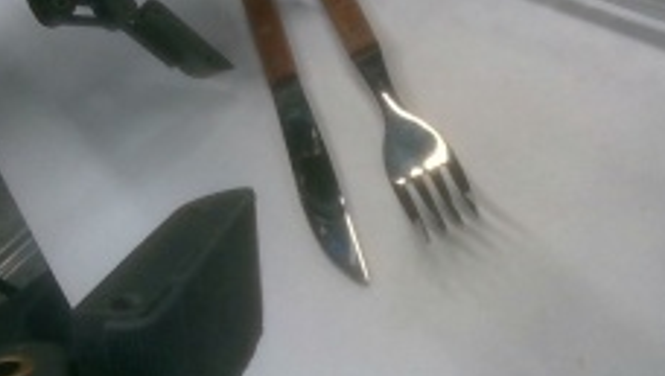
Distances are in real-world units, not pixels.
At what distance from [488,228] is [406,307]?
0.04 metres

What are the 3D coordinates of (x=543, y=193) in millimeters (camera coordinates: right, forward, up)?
(68, 196, -2)

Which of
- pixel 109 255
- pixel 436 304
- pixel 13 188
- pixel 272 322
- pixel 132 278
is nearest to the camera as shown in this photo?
pixel 132 278

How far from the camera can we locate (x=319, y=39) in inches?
11.47

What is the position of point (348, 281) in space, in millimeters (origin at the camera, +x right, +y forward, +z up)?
(6, 209, -30)

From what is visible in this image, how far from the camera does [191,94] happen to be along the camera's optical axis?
30.5cm

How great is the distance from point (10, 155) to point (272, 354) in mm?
202

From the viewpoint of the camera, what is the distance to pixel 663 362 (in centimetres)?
15.3

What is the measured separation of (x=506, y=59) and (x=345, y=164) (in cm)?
7.3

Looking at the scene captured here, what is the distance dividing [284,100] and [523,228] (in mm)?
120

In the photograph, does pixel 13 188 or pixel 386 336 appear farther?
pixel 13 188

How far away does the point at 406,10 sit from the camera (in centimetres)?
27.9

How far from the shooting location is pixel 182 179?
0.892 feet

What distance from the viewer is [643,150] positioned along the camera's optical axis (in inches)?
7.48

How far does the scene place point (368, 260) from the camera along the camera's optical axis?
210 mm

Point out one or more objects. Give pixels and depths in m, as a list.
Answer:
- knife (301, 141): 0.251 m

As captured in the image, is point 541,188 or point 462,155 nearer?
point 541,188

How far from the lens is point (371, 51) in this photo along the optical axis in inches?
10.08
